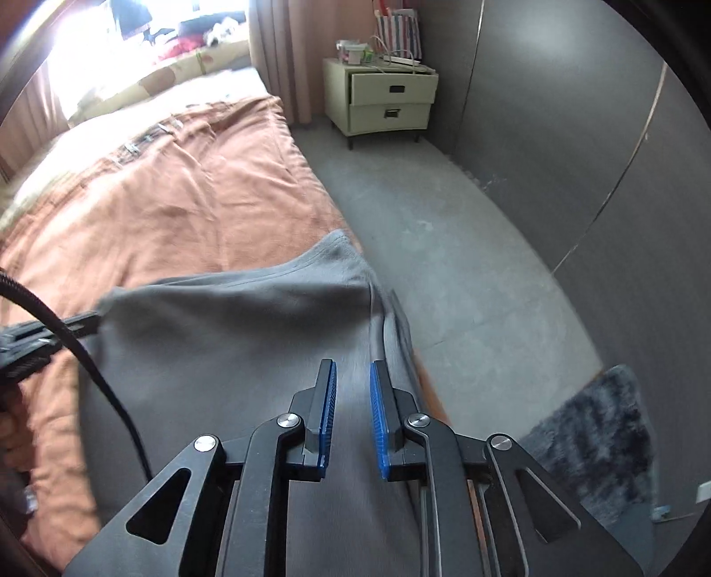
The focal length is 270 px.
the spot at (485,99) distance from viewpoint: 98.8 centimetres
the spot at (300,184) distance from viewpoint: 37.8 centimetres
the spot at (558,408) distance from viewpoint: 68.1 centimetres
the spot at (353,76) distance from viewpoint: 107.3 centimetres
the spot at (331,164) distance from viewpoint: 129.5 centimetres
